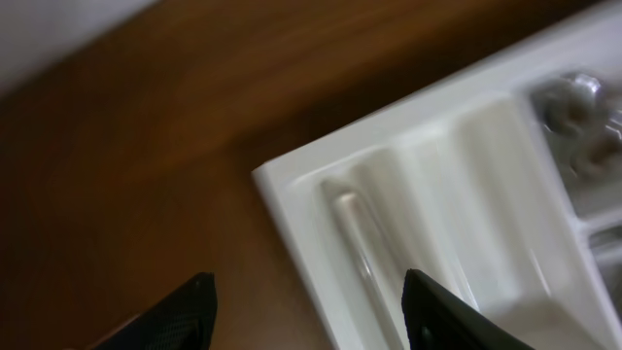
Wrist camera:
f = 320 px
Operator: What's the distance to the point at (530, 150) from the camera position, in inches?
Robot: Looks like 9 in.
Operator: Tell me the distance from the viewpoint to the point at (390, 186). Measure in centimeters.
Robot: The point at (390, 186) sits about 26 cm away.
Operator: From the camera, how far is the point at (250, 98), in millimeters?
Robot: That's 284 mm.
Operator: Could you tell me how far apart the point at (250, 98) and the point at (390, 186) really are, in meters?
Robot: Close to 0.15 m.
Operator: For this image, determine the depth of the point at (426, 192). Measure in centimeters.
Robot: The camera is 26 cm from the point at (426, 192).
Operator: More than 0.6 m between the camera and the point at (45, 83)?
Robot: No.
